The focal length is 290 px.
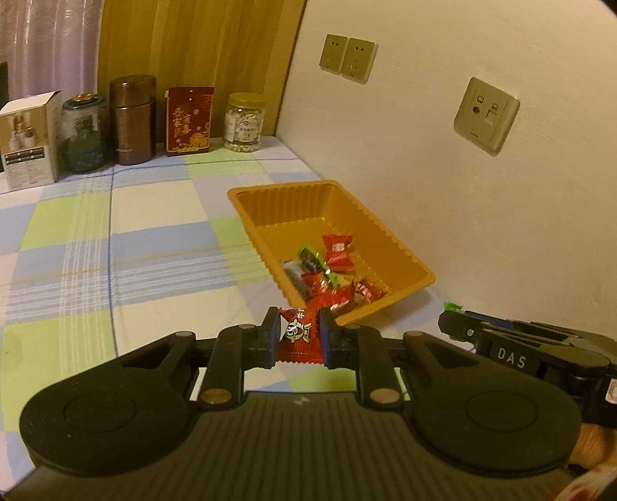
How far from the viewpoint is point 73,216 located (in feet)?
1.289

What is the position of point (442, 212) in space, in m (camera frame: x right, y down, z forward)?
(0.224, -0.050, 0.413)

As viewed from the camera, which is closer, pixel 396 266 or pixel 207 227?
pixel 396 266

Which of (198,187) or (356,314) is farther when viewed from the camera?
(198,187)

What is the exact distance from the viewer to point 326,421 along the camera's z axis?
0.053 metres

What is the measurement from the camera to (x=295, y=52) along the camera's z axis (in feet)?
2.152

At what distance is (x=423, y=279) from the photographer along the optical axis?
362mm

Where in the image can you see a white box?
(28, 138)

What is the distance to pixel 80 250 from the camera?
347 millimetres

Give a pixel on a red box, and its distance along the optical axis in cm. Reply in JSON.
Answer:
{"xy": [188, 119], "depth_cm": 56.8}

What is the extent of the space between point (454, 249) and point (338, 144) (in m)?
0.334

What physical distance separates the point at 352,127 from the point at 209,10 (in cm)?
44.6

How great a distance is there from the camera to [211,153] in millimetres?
648

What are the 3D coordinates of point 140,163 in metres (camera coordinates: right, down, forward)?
(-0.361, -0.182, 0.561)

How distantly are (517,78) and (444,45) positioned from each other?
5.29 inches

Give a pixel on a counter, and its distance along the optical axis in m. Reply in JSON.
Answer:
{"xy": [77, 239], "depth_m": 0.361}

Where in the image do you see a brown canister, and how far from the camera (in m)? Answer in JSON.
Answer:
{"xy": [132, 119], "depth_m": 0.493}

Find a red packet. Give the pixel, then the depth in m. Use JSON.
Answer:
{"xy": [299, 335], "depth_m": 0.138}

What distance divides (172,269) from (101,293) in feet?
0.355

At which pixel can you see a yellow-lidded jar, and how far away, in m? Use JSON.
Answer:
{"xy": [245, 121], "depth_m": 0.636}

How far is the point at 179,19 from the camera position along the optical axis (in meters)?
0.463

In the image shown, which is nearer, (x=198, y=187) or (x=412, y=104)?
(x=412, y=104)

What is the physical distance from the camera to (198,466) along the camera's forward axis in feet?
0.124
